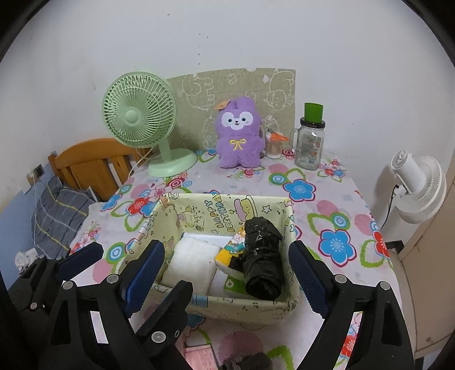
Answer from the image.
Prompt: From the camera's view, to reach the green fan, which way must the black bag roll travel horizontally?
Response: Left.

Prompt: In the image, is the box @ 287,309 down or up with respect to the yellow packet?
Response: Down.

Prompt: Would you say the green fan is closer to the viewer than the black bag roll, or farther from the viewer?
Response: Farther.

